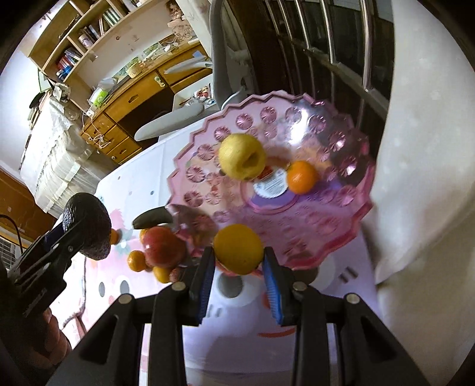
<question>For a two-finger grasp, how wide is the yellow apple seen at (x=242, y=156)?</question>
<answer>I'd put it at 6.9 cm.</answer>
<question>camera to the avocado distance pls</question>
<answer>I'd estimate 12.1 cm.</answer>
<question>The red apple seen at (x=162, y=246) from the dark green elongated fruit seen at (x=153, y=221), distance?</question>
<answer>Somewhere around 6.9 cm.</answer>
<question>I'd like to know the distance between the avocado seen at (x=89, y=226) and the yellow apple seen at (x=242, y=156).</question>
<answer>Around 19.6 cm.</answer>
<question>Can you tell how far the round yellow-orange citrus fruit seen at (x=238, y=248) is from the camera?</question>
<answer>About 10.7 cm from the camera.</answer>
